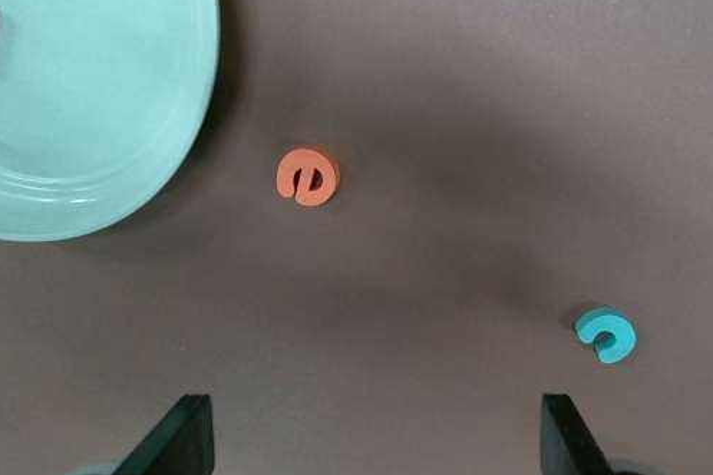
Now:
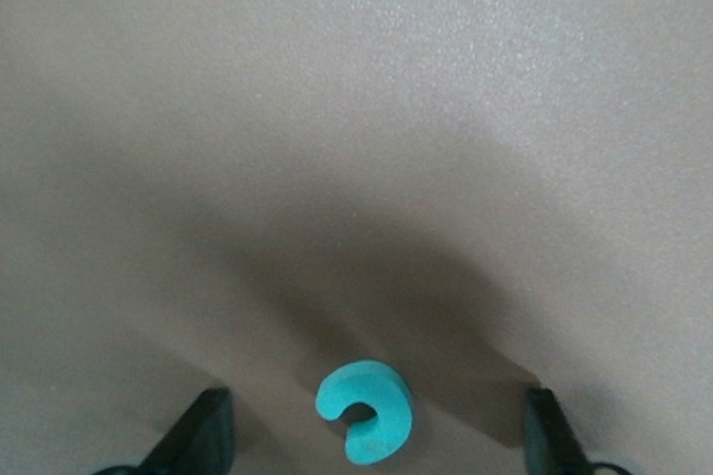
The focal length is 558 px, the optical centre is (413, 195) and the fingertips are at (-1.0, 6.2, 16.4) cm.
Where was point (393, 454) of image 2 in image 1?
[627, 356]
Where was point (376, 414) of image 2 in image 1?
[613, 336]
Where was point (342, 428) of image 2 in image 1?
[592, 345]
